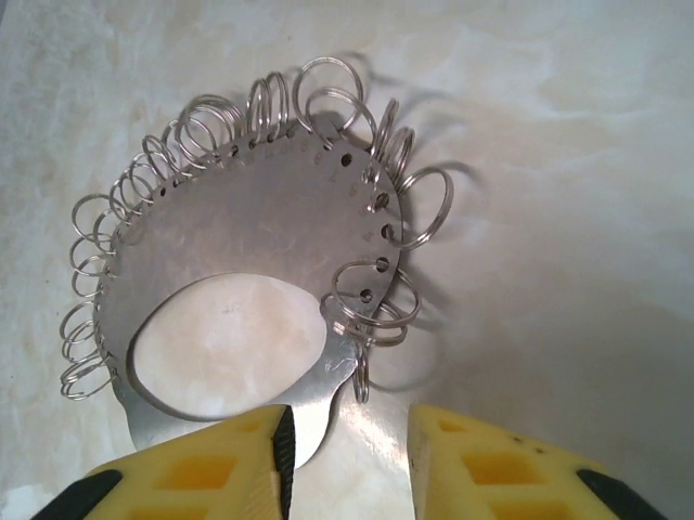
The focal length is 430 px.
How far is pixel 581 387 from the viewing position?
8.6 centimetres

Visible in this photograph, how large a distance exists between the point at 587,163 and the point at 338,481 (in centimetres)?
10.1

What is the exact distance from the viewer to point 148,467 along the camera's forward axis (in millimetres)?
66

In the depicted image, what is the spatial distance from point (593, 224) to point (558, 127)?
24 mm

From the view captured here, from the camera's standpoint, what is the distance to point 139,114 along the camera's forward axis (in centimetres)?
21.9

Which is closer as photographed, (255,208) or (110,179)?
(255,208)

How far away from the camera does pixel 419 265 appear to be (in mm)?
111

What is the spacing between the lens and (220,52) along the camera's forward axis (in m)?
0.181

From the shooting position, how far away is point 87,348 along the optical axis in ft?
0.717

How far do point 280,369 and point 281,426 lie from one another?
50 millimetres

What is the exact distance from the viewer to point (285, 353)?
0.135 meters

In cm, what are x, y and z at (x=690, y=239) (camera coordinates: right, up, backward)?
(6.4, 0.5, -7.8)

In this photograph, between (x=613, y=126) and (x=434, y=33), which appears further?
(x=434, y=33)

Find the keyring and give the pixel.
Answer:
[260, 233]

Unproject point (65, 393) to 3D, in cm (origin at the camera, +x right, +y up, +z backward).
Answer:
(-15.0, -6.9, -22.5)

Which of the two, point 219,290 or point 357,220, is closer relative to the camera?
point 357,220

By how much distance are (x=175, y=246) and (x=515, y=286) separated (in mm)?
140

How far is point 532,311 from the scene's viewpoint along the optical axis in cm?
9.3
